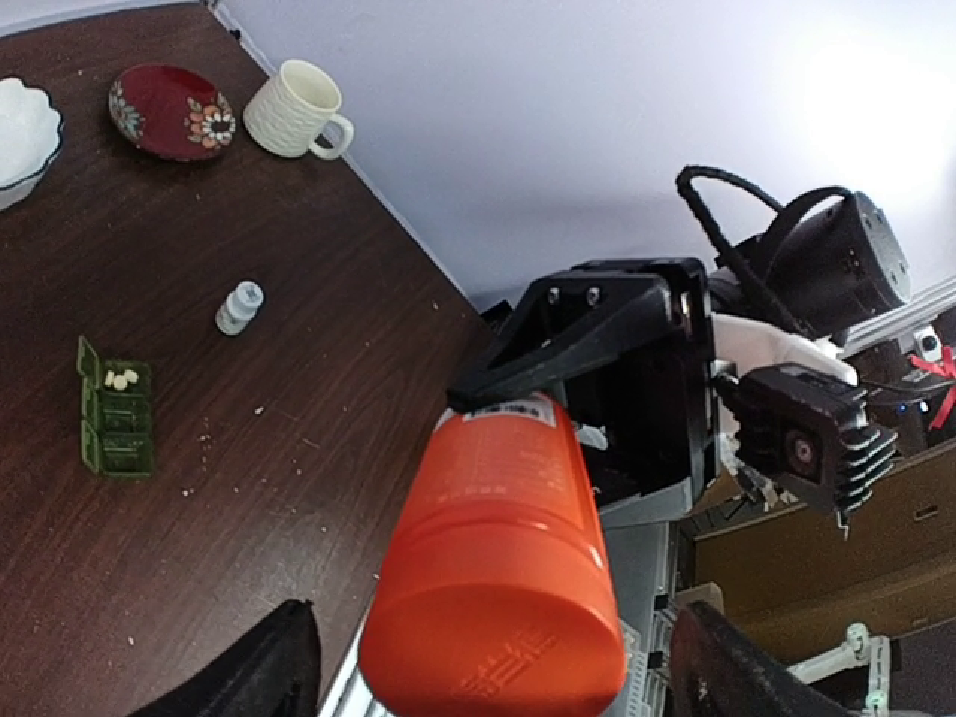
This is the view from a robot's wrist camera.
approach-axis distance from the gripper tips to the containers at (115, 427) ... 193 millimetres.
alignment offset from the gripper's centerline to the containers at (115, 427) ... Left: 283 millimetres; down: 74 millimetres.
